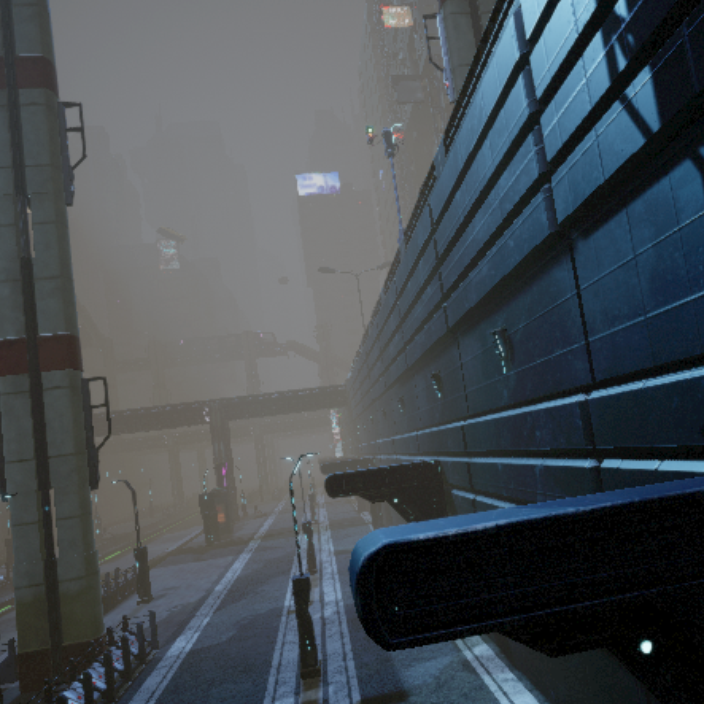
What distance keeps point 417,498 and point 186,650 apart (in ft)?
29.0

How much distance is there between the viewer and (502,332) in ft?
32.8

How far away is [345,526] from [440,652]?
2505cm

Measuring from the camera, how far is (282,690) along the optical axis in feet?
38.9

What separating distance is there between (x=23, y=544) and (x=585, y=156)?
16996 mm

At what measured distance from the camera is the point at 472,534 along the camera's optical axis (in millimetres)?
3346

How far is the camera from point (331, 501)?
2285 inches

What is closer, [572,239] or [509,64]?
[572,239]

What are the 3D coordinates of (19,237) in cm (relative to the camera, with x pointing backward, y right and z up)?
(-1694, -1014, 340)

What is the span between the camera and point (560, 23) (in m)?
6.86

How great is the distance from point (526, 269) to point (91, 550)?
1448cm

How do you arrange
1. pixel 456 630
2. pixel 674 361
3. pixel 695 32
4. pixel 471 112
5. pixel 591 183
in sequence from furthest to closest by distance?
pixel 471 112 > pixel 591 183 > pixel 674 361 > pixel 695 32 > pixel 456 630

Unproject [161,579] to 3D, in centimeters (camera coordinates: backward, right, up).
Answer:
(-2763, -1036, -1258)

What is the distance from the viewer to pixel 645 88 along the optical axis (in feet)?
17.4

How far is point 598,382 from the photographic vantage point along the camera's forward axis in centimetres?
716

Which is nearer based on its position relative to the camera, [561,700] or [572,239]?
[572,239]

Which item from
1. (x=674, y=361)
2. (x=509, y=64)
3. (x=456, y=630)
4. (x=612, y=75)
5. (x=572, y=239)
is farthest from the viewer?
(x=509, y=64)

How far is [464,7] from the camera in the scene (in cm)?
1948

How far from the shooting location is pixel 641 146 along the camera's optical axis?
5.43 m

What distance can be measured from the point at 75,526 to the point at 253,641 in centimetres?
641

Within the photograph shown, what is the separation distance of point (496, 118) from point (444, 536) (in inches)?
329

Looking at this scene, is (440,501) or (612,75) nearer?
(612,75)

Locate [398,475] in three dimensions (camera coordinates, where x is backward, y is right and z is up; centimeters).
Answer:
(-1526, 147, -386)
